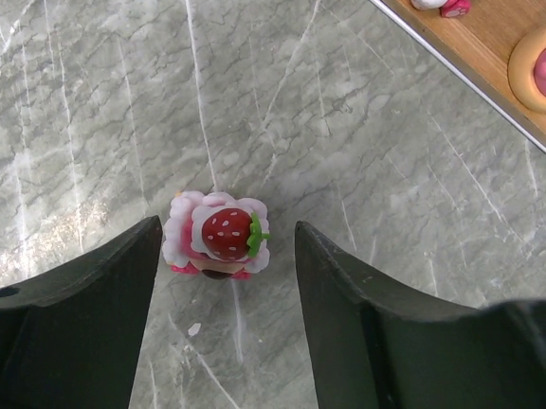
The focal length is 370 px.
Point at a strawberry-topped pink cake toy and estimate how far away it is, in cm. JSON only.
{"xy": [216, 233], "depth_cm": 14.4}
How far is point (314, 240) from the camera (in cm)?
11.7
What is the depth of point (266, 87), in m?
0.23
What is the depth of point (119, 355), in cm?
10.3
